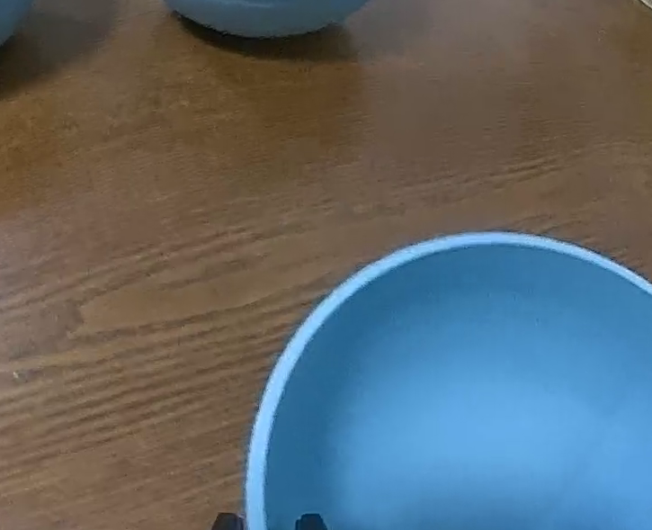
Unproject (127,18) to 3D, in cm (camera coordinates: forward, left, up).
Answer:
(34.7, 10.7, 14.1)

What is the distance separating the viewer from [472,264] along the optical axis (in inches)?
7.22

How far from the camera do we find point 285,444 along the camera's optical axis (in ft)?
0.498

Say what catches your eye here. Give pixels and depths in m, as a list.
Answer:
- counter [114,269]: 0.244 m

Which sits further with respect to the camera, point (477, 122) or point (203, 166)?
point (477, 122)

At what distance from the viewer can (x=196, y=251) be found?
0.254m

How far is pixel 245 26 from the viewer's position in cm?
31.3

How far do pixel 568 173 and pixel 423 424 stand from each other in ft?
0.600

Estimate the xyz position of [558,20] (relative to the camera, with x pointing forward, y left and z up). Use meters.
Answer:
(0.422, -0.160, 0.171)

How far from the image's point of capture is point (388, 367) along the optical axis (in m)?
0.187

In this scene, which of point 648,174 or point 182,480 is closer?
point 182,480

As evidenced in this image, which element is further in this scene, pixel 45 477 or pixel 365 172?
pixel 365 172

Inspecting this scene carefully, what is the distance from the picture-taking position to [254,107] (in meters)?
0.311

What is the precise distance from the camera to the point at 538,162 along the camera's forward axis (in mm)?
320

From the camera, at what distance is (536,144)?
1.081 ft

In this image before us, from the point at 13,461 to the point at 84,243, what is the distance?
0.299 feet

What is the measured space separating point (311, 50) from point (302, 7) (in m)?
0.046

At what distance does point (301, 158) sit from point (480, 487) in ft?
0.530
